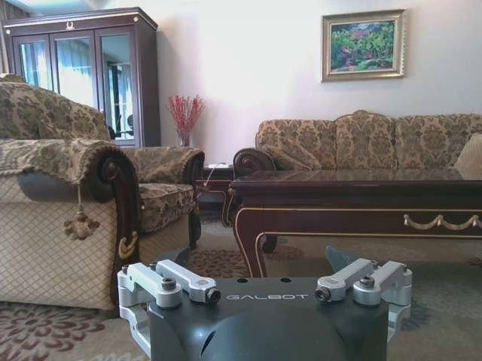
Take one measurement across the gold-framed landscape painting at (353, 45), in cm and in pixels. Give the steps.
True size ≈ 77.2 cm
Edge pixels: (323, 47), (405, 43)
Size in the image = √((405 - 323)² + (47 - 43)²) = 82 px
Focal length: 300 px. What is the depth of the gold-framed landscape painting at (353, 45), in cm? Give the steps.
Distance = focal length × true size / size in the image = 300 × 77.2 / 82 = 282.4 cm
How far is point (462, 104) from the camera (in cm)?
279.7
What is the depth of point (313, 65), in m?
3.000
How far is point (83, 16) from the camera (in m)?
2.892
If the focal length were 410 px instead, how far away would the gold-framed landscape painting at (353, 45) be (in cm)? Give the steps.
Distance = focal length × true size / size in the image = 410 × 77.2 / 82 = 386.0 cm
